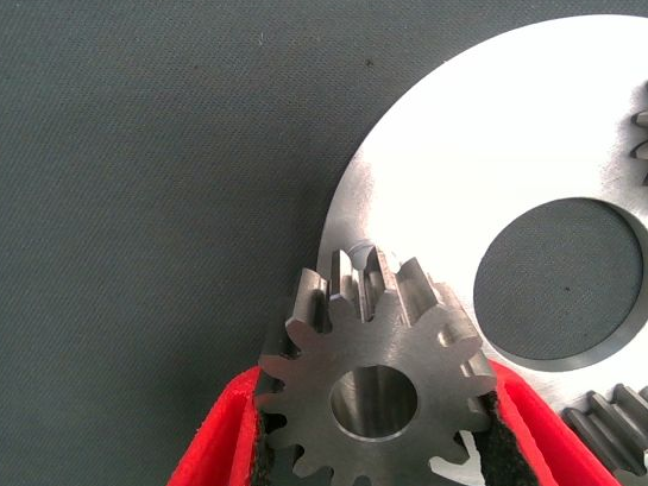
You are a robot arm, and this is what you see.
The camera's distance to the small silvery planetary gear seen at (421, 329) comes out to 7.4 cm.
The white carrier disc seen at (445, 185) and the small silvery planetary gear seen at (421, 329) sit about 5.6 cm from each other.
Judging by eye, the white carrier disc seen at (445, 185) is 12.0 cm from the camera.
